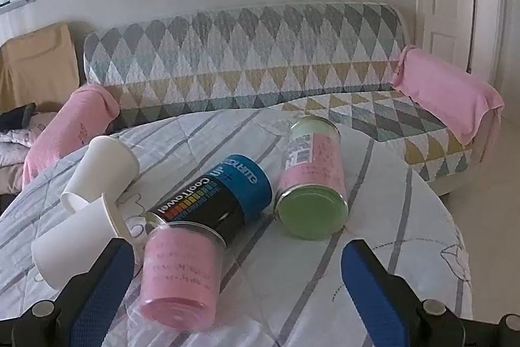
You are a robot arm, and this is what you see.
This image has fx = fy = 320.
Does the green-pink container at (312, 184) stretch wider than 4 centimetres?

Yes

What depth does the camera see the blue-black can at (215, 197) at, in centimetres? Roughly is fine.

Approximately 27 centimetres

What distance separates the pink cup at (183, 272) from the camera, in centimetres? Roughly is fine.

Approximately 21 centimetres

